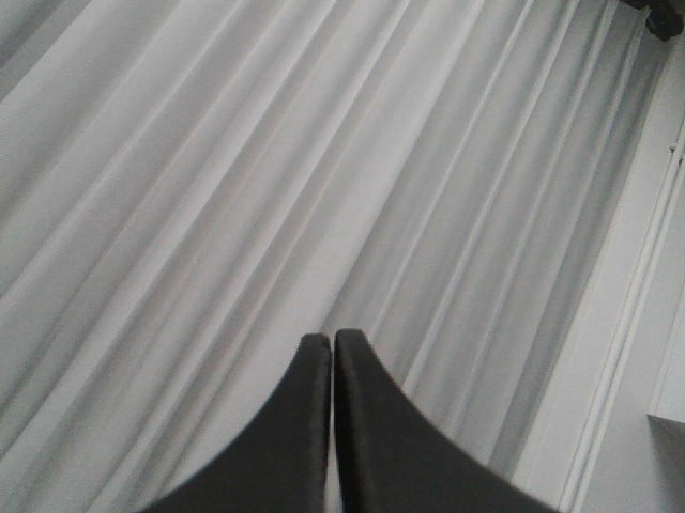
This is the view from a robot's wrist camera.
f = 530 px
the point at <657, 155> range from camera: 148.4 cm
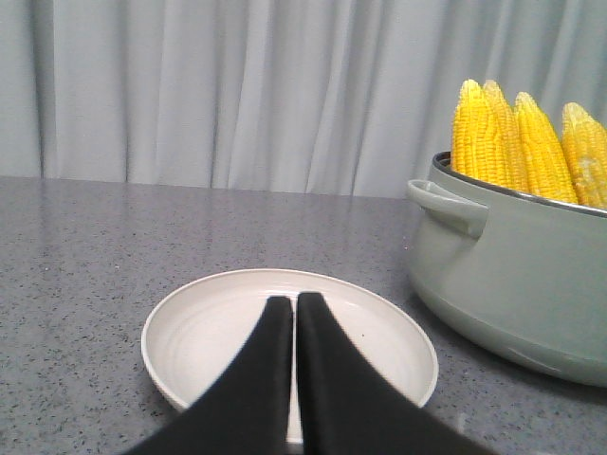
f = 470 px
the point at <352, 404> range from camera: 7.1 cm
